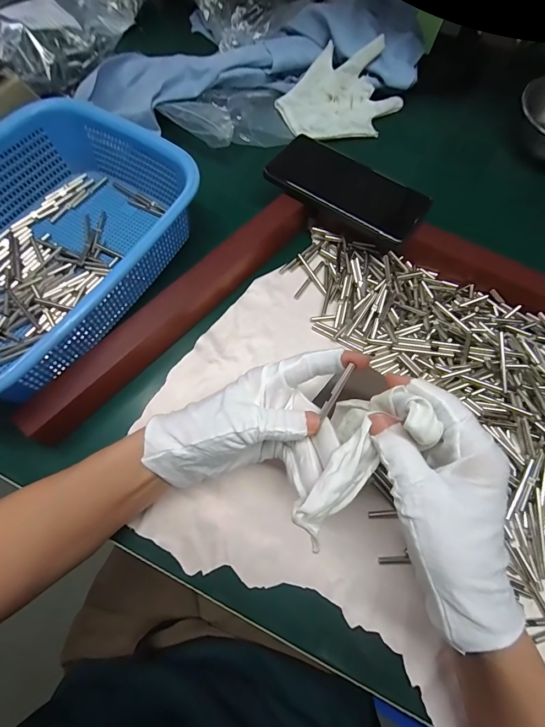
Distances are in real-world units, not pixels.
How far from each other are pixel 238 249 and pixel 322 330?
11.4 centimetres

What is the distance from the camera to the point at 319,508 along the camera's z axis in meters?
0.181

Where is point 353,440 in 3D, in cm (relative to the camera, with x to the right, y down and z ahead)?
(4.8, 4.6, 20.1)

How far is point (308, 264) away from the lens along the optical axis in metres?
0.353

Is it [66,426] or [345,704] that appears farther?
[345,704]

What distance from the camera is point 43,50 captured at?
367 mm

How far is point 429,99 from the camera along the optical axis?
498 millimetres

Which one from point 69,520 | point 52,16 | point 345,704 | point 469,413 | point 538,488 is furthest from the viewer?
point 52,16

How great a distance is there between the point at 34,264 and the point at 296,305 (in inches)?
10.63

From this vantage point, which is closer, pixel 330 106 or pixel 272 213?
pixel 272 213

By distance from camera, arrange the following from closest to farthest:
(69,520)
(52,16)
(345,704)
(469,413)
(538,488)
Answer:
(469,413) < (69,520) < (538,488) < (345,704) < (52,16)

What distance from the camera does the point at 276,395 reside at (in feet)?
0.750

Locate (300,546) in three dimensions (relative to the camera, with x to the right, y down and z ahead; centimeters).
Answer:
(2.1, 14.0, 25.7)

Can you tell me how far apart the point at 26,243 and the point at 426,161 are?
563 millimetres

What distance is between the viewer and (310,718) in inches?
11.44

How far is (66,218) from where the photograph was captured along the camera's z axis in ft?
1.210

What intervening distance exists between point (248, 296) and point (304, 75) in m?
0.327

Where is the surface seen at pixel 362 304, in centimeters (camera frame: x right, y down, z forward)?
(8.9, -5.8, 33.1)

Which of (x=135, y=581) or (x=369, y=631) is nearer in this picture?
(x=369, y=631)

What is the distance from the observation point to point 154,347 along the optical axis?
0.303 meters

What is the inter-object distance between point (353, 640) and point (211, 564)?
0.372 feet

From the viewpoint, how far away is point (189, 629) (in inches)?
14.14

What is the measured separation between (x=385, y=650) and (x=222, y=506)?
0.151 metres
